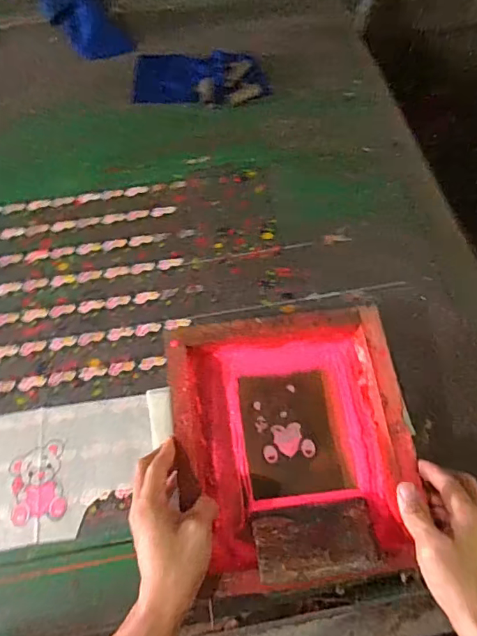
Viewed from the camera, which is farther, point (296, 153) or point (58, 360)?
point (296, 153)

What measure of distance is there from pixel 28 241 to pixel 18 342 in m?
0.168

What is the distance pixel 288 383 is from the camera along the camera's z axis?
1.769 feet

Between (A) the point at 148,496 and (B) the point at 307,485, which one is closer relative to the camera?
(A) the point at 148,496

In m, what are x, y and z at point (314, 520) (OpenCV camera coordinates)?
(0.075, 0.198, 0.463)

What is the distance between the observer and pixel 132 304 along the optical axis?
0.659 metres

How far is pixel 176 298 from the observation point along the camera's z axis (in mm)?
660

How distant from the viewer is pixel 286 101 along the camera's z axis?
81.9 centimetres

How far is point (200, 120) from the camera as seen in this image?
2.676ft

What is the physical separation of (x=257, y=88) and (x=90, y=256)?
0.427 m

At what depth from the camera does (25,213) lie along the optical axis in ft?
2.419

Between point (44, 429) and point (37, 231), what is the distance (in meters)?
0.309

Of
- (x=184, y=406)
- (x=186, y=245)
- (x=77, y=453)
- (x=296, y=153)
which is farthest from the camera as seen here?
(x=296, y=153)

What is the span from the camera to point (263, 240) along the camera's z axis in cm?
70.9

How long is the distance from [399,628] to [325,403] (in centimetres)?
23.4

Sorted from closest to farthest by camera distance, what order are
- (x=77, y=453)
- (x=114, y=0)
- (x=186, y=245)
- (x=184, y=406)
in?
(x=184, y=406) < (x=77, y=453) < (x=186, y=245) < (x=114, y=0)

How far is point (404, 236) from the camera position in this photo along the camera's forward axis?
72.6 cm

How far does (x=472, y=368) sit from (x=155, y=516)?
0.415 m

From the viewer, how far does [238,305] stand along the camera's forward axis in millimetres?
661

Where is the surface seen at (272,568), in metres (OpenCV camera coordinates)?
(0.030, 0.223, 0.421)

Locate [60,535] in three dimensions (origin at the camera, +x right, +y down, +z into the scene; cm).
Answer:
(-19.6, 23.9, 51.9)

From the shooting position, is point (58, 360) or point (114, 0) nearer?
point (58, 360)

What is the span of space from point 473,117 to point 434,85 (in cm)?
19.9
